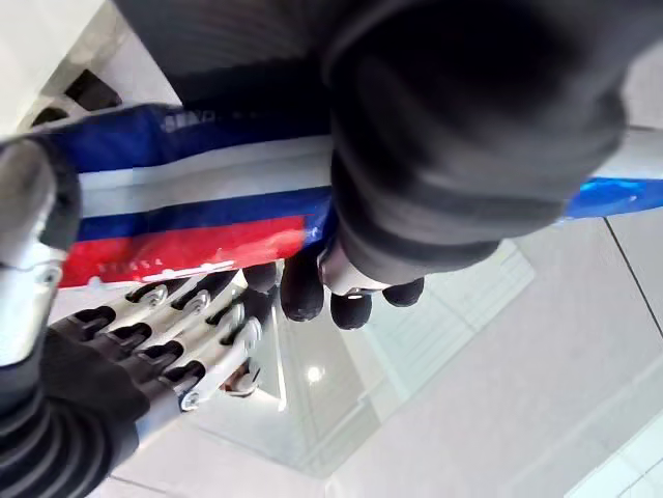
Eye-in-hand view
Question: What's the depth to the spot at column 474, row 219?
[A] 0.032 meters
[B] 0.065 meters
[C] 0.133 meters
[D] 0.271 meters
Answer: [B]

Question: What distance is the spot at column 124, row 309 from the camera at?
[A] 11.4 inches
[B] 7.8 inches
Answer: [B]

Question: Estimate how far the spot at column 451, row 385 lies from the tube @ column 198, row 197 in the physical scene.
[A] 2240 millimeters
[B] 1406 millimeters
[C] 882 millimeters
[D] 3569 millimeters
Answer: [C]

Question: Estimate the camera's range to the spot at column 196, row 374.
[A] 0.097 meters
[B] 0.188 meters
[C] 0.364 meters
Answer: [B]

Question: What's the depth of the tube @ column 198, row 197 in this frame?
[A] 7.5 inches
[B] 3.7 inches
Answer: [B]

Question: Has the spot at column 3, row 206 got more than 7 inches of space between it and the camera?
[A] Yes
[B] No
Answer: [B]

